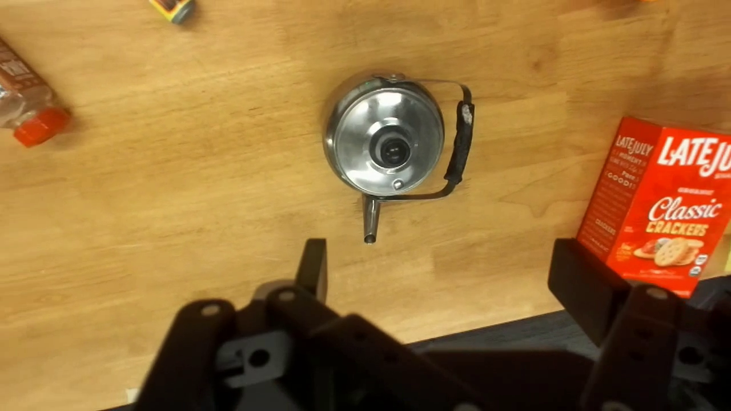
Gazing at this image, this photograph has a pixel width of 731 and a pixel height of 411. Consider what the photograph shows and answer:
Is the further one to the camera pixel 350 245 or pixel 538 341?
pixel 538 341

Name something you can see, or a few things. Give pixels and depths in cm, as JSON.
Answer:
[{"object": "spout", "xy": [370, 219], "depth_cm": 42.4}, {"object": "lid", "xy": [365, 134], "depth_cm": 35.1}, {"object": "black-wrapped handle", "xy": [462, 140], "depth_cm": 38.4}]

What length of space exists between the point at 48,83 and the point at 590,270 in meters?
0.449

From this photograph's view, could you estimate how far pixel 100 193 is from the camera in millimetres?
422

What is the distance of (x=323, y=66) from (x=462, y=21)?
0.457 ft

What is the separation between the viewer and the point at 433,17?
396 mm

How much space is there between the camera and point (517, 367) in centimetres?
9.0

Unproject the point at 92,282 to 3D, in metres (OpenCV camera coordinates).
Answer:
(-0.302, 0.082, 0.461)

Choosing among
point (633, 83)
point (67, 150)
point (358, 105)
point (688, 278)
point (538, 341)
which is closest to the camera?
point (358, 105)

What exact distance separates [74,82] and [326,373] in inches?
16.14

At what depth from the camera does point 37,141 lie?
35.8 centimetres

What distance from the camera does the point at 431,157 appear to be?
37.1 cm

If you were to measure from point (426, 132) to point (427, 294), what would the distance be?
0.246 metres

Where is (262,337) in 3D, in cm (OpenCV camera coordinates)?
(-2.7, 3.4, 10.9)

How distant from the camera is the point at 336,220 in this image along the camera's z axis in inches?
18.51

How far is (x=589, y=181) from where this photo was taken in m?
0.494

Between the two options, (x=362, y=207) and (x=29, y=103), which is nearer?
(x=29, y=103)

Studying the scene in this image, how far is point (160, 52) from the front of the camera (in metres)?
0.377
